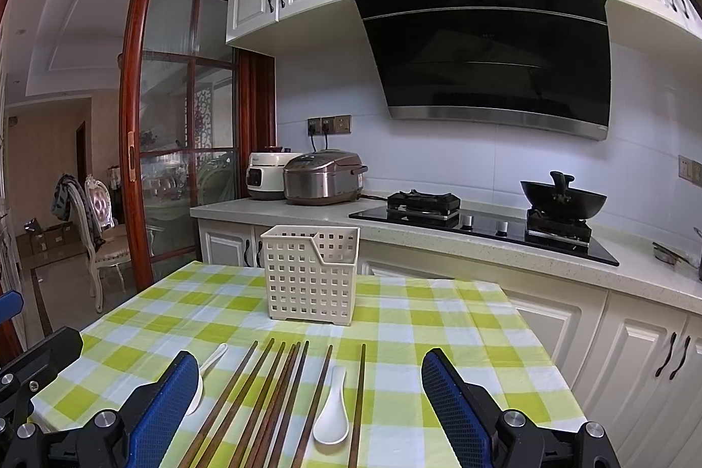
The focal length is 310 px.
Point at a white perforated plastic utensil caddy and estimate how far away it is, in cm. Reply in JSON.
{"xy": [309, 263], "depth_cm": 47.8}
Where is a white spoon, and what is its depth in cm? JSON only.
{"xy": [332, 425], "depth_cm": 29.2}
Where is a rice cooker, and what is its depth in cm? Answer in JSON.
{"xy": [264, 172], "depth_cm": 133.1}
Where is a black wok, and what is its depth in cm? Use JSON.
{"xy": [560, 202], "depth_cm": 62.3}
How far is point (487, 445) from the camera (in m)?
0.066
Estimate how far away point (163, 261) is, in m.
1.416
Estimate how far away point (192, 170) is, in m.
1.441
